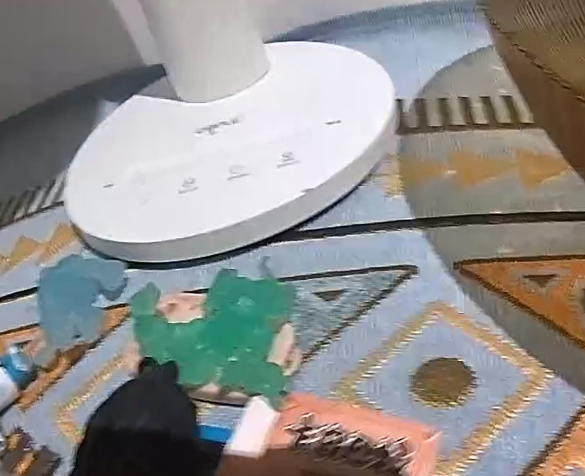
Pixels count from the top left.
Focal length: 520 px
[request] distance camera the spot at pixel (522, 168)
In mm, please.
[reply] 195 mm from the camera.
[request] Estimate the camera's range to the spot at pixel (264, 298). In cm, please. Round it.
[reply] Estimated at 14 cm.
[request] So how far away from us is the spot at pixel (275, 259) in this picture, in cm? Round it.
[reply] It's about 19 cm away.
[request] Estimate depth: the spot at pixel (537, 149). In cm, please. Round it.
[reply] Roughly 20 cm from the viewpoint.
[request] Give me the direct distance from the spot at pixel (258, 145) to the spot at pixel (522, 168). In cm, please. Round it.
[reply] They're about 10 cm apart.
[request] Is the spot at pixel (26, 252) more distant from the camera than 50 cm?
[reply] No
